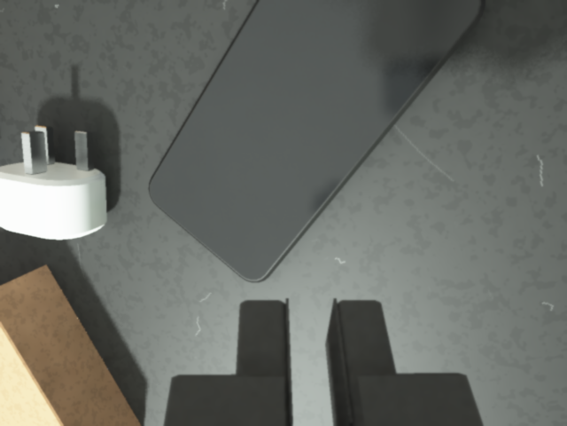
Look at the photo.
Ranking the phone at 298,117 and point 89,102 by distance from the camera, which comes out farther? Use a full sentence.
Given the phone at 298,117 and point 89,102, the farther one from the lens is point 89,102.
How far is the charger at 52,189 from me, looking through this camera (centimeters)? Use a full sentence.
Along the camera's viewing axis, the charger at 52,189 is 18.0 cm out.
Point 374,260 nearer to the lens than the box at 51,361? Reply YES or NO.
YES.
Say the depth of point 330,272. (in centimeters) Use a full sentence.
Point 330,272 is at a depth of 18.8 cm.
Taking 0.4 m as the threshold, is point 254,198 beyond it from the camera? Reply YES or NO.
NO.
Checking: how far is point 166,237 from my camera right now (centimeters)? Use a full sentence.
The estimated depth of point 166,237 from the camera is 20.8 cm.
